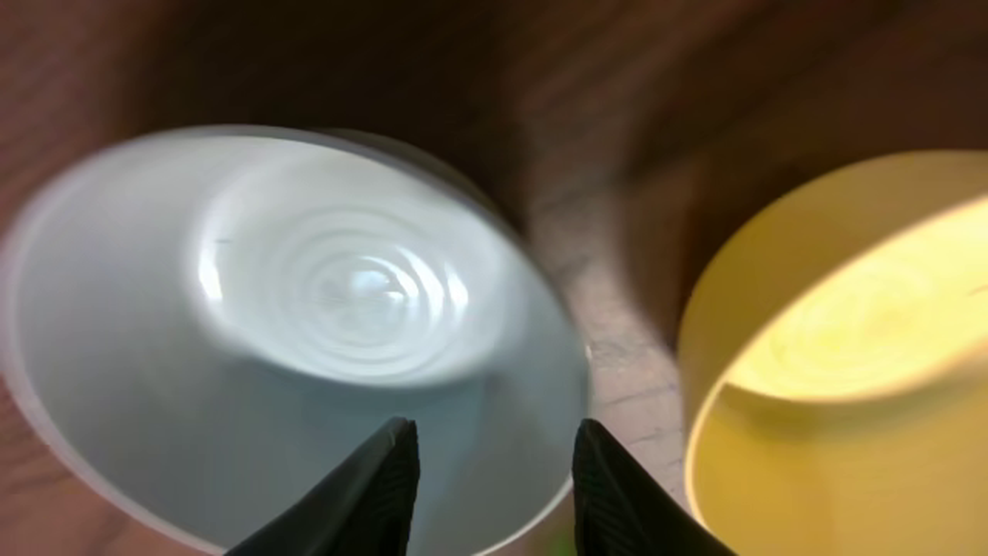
The yellow bowl at x=849, y=355 closer than 30 cm to the fingertips?
Yes
